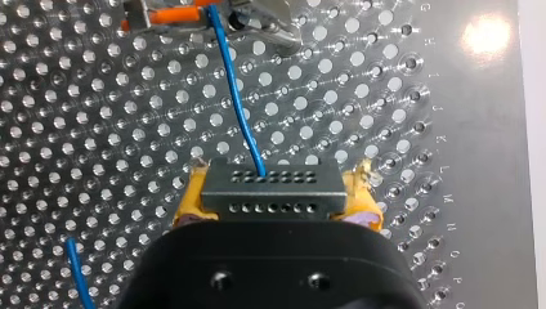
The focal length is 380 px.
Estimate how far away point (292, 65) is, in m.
0.25
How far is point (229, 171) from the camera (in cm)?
12.8
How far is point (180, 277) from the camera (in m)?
0.08
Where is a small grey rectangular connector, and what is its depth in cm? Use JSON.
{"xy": [300, 192], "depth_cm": 11.9}
